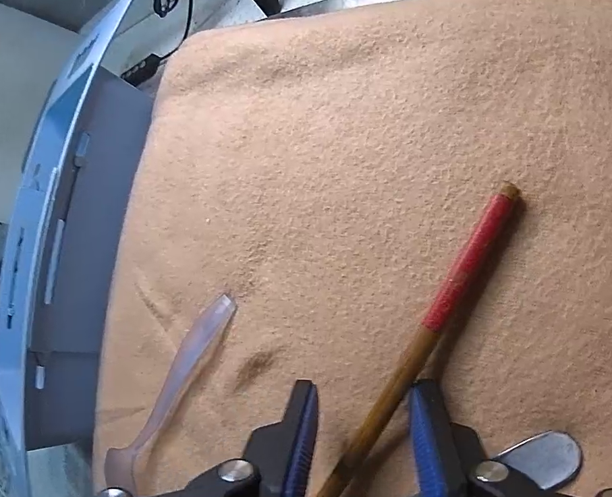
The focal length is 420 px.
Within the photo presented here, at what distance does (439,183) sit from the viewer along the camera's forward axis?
4.92 inches

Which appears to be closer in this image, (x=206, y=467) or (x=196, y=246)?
(x=206, y=467)

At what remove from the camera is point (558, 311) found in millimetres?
95

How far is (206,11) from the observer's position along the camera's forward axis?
0.338 m

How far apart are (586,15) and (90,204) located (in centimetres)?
26.8

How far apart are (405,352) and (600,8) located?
0.440ft

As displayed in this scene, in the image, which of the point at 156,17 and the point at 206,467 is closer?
the point at 206,467

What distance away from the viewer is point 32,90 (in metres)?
0.456

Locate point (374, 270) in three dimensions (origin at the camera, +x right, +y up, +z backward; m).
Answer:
(0.022, -0.007, -0.133)

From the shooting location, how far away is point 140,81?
0.369 metres

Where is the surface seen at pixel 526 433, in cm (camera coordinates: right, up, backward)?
(5.9, -5.0, -9.3)

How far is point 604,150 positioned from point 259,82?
0.152 meters

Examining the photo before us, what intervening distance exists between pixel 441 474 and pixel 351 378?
2.30 inches

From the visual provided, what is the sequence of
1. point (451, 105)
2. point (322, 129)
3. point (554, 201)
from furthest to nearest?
point (322, 129) > point (451, 105) > point (554, 201)

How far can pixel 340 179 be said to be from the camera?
14.8 centimetres

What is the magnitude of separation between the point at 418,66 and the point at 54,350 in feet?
0.817

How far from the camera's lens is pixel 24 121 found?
0.459 meters

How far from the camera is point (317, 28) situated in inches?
6.66

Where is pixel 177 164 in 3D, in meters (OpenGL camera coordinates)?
(-0.069, 0.045, -0.213)

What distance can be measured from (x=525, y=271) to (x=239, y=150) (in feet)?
0.433

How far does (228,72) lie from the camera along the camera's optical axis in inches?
7.99

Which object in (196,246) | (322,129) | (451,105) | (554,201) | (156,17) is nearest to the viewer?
(554,201)

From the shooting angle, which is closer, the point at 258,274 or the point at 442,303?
the point at 442,303
